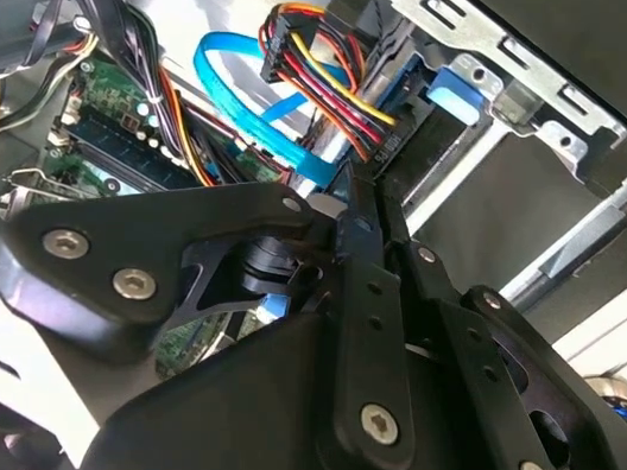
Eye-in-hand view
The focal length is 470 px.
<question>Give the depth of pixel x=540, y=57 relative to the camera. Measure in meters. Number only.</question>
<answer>0.121</answer>
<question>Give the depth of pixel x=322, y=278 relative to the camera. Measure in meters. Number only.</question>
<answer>0.105</answer>
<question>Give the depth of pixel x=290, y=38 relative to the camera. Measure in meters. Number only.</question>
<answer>0.151</answer>
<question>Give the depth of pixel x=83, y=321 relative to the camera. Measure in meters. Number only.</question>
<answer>0.070</answer>
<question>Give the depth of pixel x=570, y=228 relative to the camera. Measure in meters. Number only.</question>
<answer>0.150</answer>
